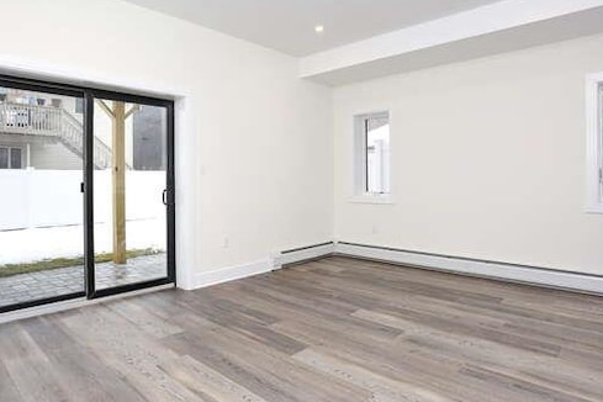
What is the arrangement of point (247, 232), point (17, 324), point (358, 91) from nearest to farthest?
1. point (17, 324)
2. point (247, 232)
3. point (358, 91)

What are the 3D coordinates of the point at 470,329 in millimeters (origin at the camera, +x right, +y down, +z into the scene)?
(1320, 1007, 3201)

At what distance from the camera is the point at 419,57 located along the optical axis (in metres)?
4.73

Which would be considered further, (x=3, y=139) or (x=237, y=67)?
(x=237, y=67)

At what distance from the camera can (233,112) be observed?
4659 mm

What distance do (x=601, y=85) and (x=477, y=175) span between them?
58.6 inches

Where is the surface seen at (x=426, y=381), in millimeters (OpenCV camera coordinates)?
(724, 1056, 2384)

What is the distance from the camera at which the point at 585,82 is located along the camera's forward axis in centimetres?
420

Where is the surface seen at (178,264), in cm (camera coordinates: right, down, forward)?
(-142, 72, 435)

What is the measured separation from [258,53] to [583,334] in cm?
438

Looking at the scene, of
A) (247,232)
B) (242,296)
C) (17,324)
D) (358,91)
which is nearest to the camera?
(17,324)

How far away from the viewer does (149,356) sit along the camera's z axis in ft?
8.55

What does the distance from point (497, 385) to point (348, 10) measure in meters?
3.53

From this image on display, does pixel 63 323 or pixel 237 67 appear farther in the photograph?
pixel 237 67

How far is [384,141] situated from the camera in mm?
6019

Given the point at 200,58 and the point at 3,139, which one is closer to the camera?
the point at 3,139

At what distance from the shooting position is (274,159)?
17.2ft

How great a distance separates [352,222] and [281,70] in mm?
2536

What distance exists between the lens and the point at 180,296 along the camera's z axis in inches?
157

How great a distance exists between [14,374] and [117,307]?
125 cm

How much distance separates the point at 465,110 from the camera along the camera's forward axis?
16.4 feet

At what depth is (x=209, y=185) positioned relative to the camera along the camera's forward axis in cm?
442

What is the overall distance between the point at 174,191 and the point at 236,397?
2.71m
